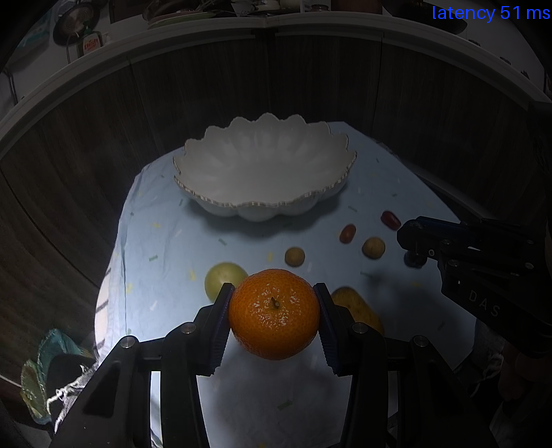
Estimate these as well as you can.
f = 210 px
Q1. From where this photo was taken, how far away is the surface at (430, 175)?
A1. 44.4 centimetres.

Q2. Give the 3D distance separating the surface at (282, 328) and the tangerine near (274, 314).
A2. 0.7 centimetres.

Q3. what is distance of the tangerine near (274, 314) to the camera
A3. 8.4 centimetres.

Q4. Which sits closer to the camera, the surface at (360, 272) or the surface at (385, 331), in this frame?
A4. The surface at (385, 331).

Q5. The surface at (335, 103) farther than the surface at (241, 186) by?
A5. 17.4 centimetres.

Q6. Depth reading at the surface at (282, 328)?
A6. 8.0 centimetres.

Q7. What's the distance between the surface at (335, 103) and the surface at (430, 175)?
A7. 33.9 centimetres.

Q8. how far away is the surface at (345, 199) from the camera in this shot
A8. 31.5 centimetres.

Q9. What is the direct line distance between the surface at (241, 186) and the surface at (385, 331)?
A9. 29.3 centimetres.

